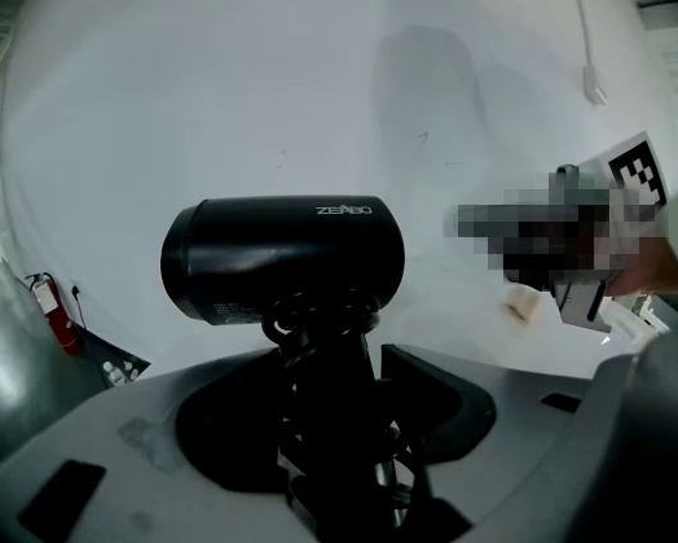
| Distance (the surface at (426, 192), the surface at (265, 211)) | 320 millimeters. |
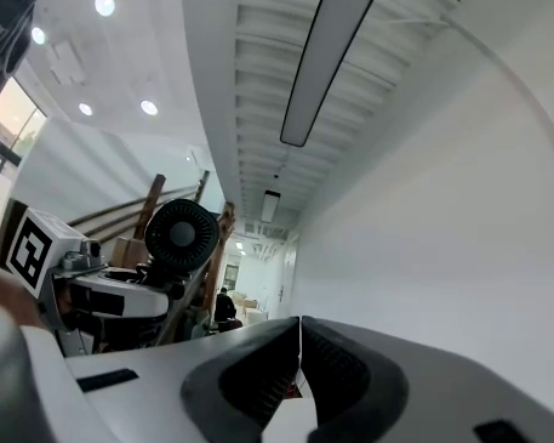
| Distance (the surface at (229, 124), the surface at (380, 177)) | 1296 millimeters. |
